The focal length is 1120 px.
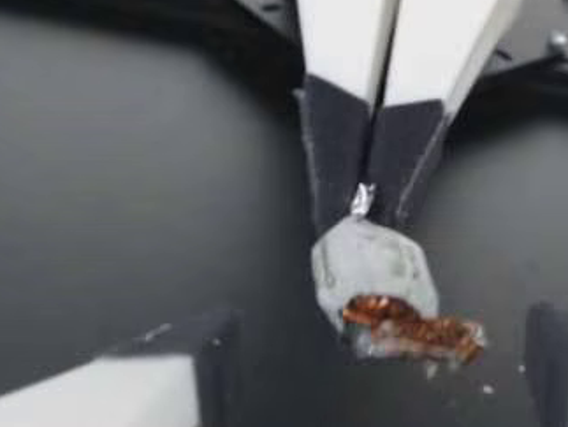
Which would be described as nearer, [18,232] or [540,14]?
[18,232]

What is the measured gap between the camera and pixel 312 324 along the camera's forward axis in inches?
17.34

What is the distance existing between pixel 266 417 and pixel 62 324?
86 mm

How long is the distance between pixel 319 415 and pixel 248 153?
0.16 m

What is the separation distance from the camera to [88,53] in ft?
1.91

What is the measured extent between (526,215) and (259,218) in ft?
0.41

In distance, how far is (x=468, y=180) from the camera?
53.4 centimetres

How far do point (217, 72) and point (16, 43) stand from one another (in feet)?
0.33

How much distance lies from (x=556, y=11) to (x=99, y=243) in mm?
309

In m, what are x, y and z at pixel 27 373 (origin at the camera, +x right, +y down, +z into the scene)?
(-0.090, 0.057, 0.404)

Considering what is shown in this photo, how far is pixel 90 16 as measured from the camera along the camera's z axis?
610 millimetres

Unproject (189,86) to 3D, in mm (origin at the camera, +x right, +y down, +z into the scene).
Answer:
(-46, -62, 568)

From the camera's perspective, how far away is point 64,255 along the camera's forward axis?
1.499ft

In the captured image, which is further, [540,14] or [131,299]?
[540,14]

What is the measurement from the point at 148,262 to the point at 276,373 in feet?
0.25

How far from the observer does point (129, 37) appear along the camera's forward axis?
598 mm

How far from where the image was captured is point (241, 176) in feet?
1.69

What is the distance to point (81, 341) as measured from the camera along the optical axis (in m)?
0.42

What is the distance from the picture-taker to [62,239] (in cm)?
46.4

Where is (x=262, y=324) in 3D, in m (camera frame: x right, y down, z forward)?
(-0.008, 0.043, 0.437)
